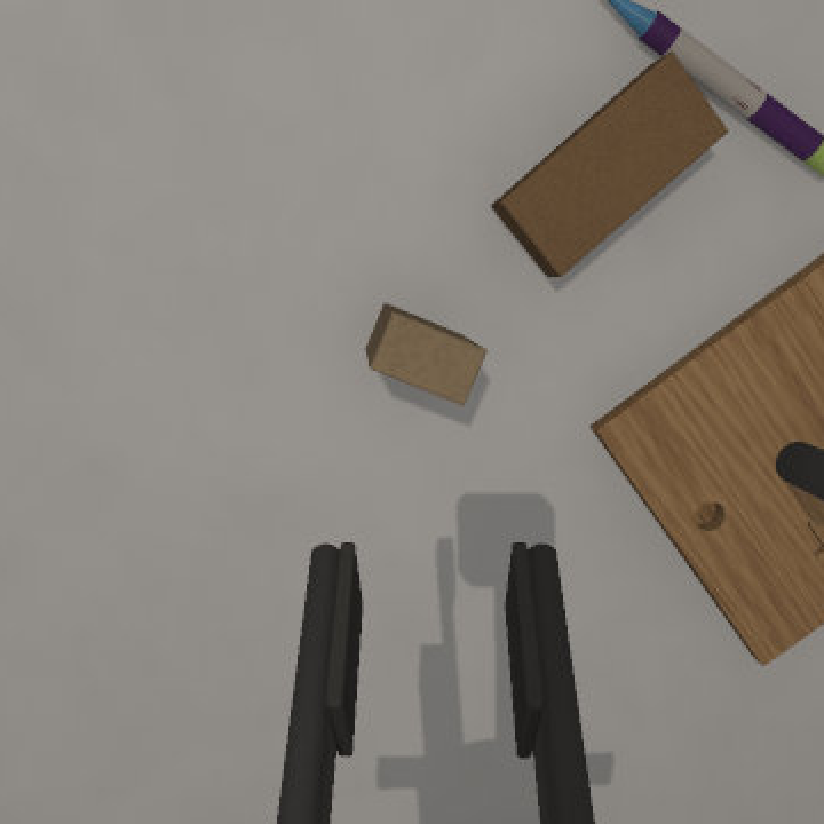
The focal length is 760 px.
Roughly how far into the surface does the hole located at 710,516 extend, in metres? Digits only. 0.010
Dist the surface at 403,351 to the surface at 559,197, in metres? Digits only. 0.103
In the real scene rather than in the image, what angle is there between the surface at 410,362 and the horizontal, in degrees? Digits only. 0
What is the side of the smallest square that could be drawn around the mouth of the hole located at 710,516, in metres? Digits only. 0.015
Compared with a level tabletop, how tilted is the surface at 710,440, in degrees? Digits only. 0
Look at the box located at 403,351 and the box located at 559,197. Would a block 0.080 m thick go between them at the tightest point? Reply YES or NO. NO
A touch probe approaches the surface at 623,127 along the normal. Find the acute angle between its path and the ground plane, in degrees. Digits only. 90
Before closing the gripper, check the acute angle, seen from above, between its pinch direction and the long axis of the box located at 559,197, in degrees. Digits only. 40
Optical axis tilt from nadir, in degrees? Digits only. 12
